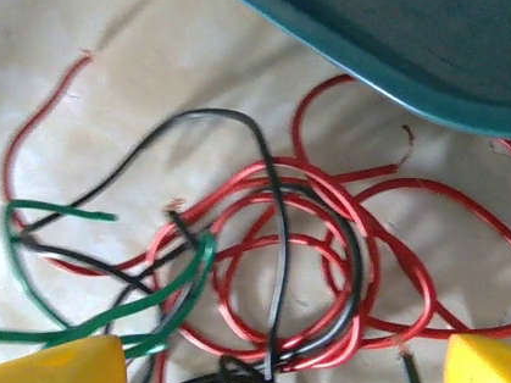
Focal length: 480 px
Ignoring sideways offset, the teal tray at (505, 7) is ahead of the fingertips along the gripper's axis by 8.9 cm.
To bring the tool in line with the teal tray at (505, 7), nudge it right.
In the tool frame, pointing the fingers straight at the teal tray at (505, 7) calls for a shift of 7.0 cm right and 5.6 cm up.
